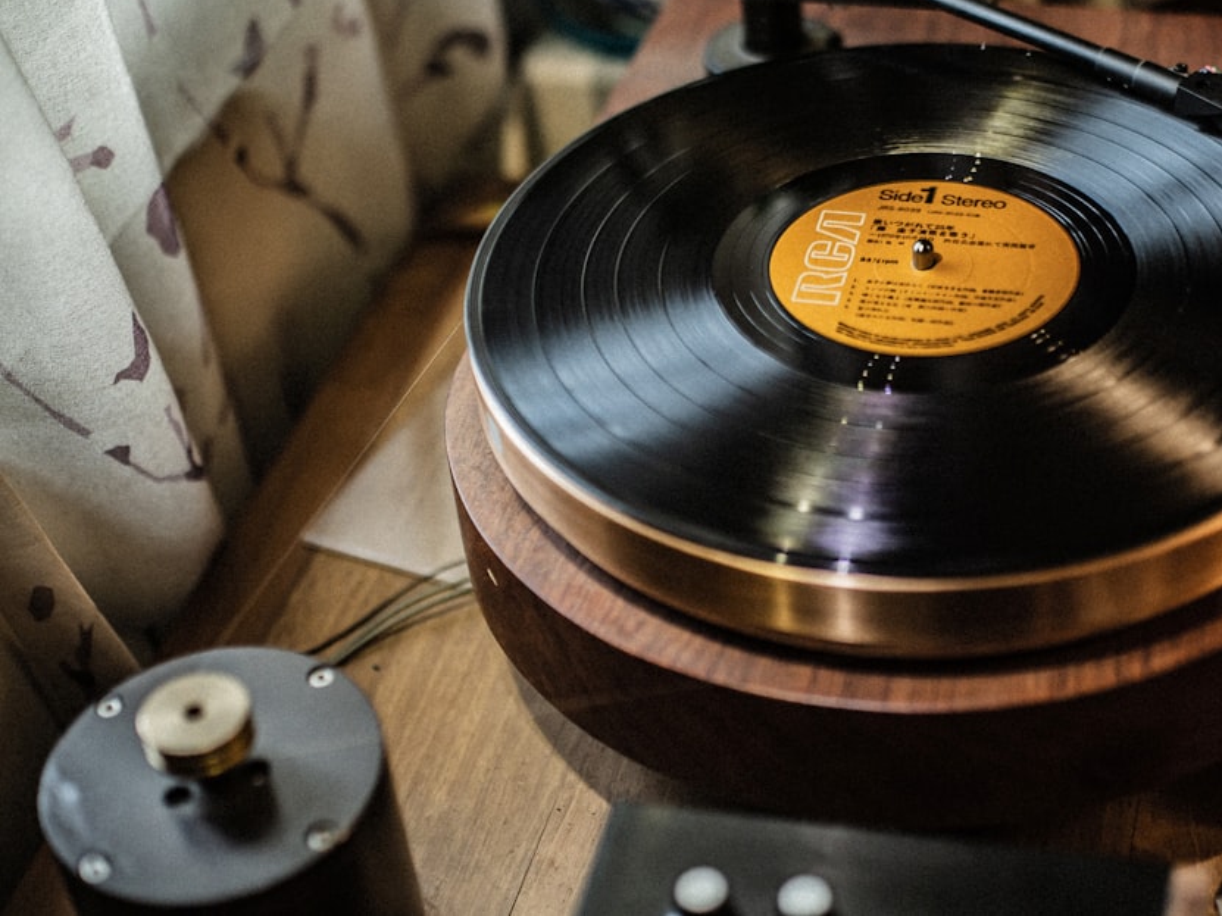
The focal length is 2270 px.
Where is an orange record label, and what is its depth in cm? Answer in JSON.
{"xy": [924, 266], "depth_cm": 79.6}
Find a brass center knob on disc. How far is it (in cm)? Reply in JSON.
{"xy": [196, 725], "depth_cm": 59.1}
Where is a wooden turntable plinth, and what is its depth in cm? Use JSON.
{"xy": [916, 703], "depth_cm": 67.0}
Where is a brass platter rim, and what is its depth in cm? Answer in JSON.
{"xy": [934, 600], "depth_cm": 65.9}
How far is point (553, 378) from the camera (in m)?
0.743
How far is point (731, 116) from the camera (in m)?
0.855
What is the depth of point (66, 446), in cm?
82.2
